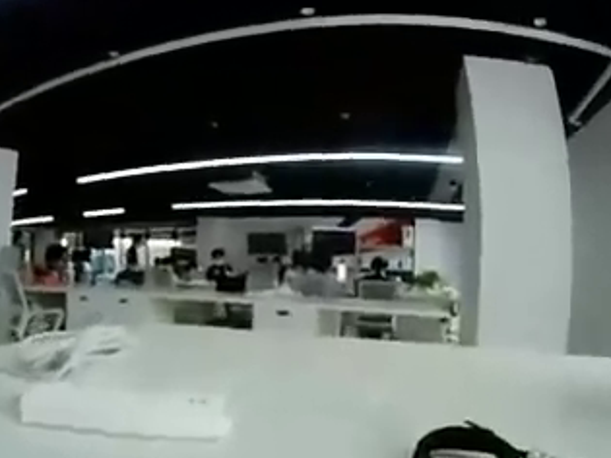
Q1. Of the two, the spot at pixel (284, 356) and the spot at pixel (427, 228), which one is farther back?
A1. The spot at pixel (427, 228) is the farther one.

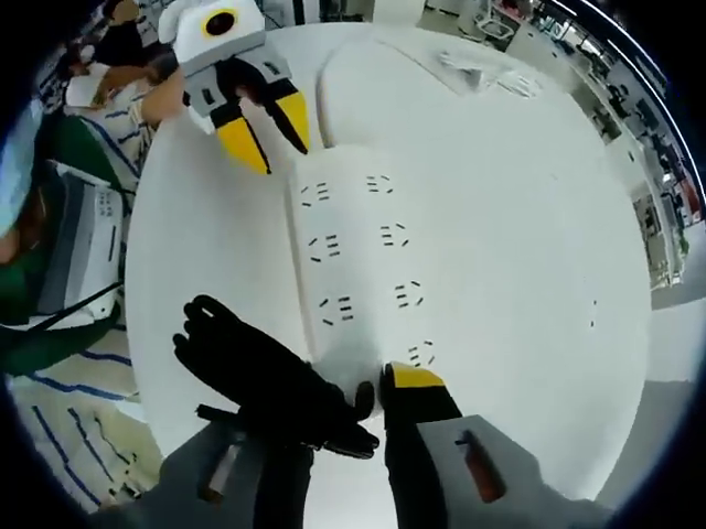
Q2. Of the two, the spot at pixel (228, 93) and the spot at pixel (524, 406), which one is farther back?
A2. The spot at pixel (524, 406) is the farther one.

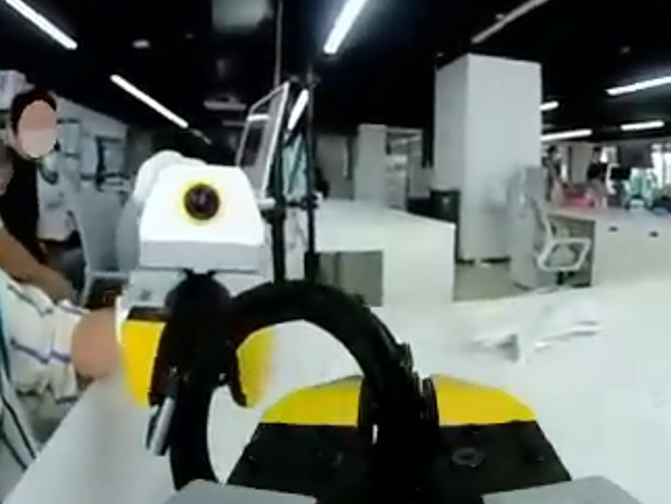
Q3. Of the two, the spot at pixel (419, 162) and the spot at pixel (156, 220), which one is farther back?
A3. The spot at pixel (419, 162) is the farther one.

